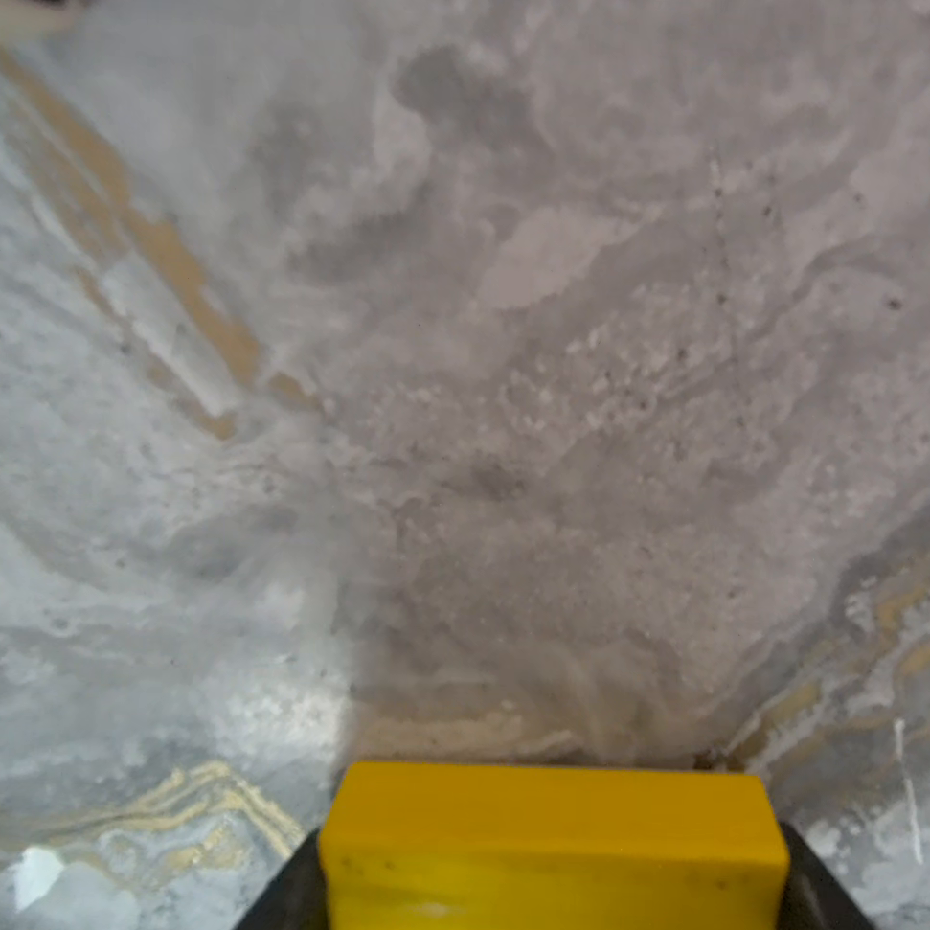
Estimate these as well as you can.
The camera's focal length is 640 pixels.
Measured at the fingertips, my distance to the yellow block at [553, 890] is 0.7 inches.
